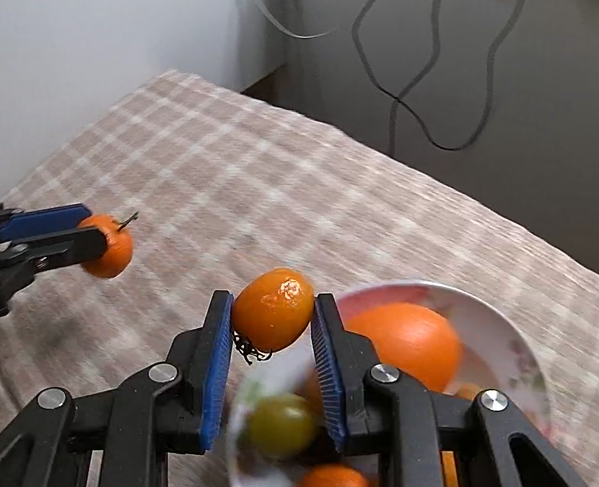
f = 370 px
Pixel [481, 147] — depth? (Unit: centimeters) I'd estimate 52.6cm.
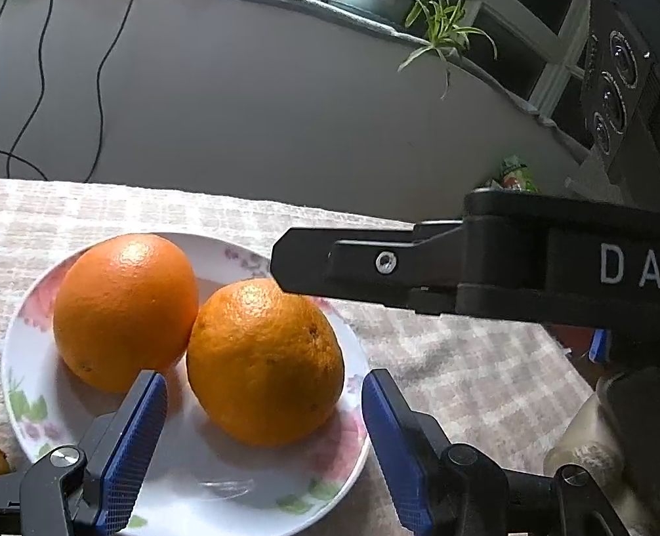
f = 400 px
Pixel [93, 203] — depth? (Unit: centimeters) I'd estimate 26.6cm.
